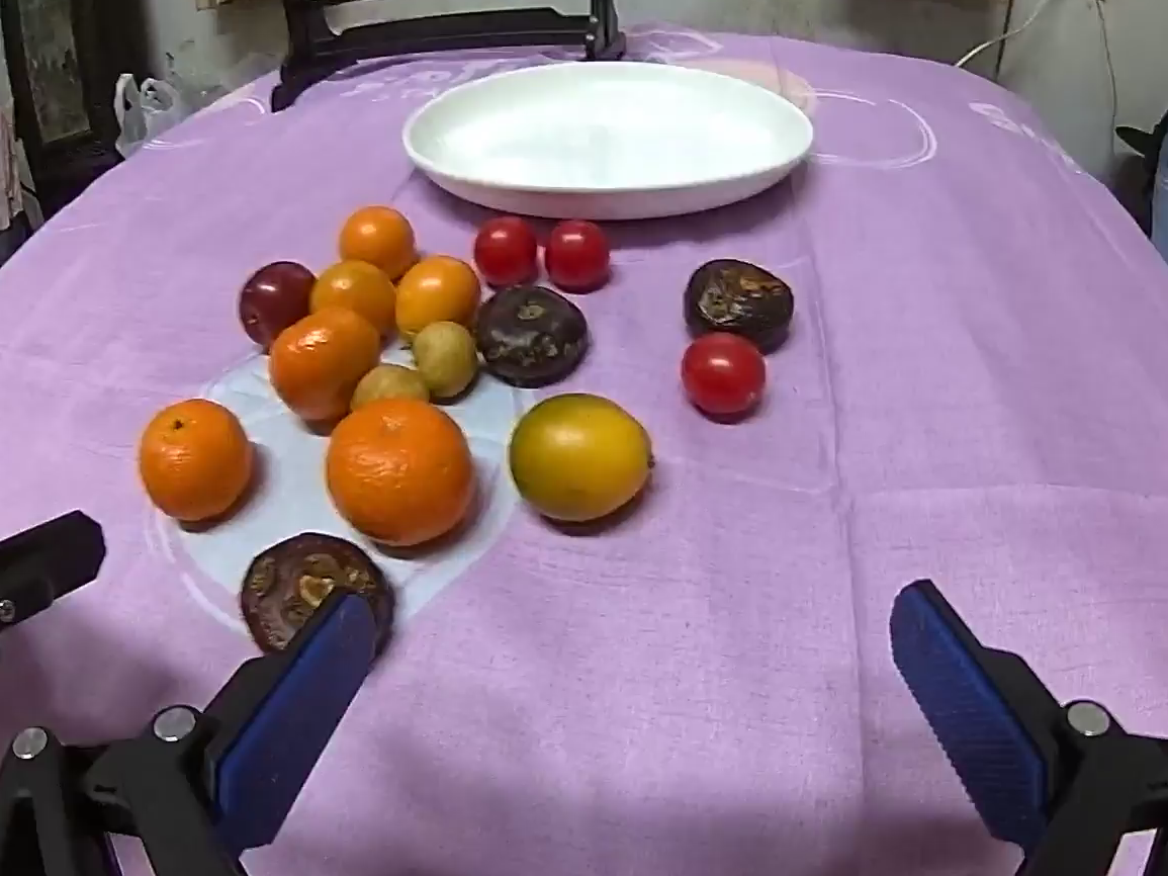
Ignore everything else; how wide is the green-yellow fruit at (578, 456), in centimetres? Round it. 4 centimetres
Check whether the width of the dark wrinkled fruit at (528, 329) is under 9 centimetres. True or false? True
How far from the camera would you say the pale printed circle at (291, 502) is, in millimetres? 189 millimetres
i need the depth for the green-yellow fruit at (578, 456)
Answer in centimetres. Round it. 17 centimetres
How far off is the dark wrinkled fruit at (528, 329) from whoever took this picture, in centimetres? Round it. 23 centimetres
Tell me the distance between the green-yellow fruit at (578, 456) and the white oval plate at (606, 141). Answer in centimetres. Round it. 29 centimetres
